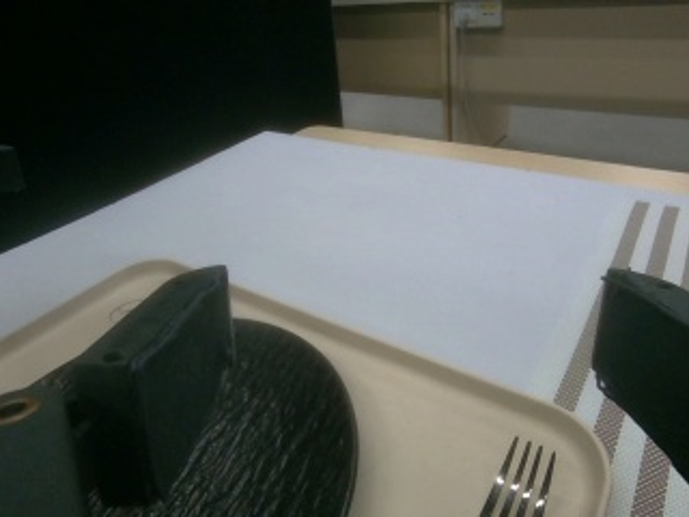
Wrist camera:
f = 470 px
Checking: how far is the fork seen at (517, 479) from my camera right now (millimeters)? It's 209 mm away.
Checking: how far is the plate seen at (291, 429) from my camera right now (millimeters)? It's 222 mm away.
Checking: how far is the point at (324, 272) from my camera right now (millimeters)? It's 373 mm away.
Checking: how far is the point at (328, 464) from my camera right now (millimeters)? It's 203 mm away.
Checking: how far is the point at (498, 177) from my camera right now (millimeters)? It's 469 mm away.
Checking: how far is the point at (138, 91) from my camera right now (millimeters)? It's 986 mm away.
